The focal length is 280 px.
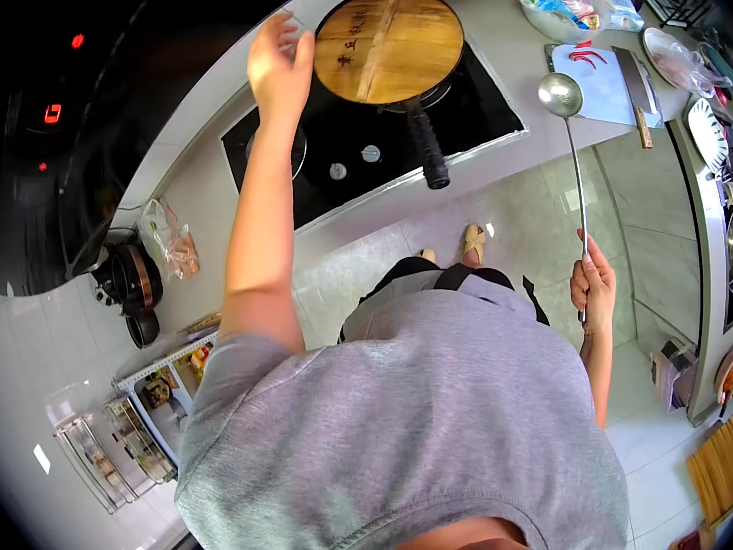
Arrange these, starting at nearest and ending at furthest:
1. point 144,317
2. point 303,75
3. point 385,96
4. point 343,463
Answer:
point 343,463 → point 303,75 → point 385,96 → point 144,317

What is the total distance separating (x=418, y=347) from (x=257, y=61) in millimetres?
331

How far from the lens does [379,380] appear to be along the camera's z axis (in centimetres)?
19.5

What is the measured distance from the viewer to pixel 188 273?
0.926 m

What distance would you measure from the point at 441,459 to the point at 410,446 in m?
0.023

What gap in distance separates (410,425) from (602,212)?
56.66 inches

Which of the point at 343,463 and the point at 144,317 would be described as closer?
the point at 343,463

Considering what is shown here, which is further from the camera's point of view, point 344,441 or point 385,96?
point 385,96

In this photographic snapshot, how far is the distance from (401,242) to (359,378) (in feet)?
4.118

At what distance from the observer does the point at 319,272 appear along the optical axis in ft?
5.413

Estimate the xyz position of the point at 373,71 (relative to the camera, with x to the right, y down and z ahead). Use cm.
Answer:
(1.0, -37.8, 42.4)

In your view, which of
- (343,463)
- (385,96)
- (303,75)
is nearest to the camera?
(343,463)

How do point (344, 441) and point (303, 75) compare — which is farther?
point (303, 75)

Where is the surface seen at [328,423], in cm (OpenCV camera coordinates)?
(-2.5, 9.6, 16.3)

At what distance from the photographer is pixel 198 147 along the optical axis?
0.806 m

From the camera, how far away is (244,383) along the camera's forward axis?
18.9 cm

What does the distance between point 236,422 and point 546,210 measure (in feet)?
4.777

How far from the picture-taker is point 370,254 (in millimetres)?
1511

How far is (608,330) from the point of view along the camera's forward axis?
300 mm

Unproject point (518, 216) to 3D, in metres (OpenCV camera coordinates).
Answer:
(0.718, -0.276, 1.179)

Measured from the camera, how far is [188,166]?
85.5 cm

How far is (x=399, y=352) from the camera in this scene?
20.7 centimetres

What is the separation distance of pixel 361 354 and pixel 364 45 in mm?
559
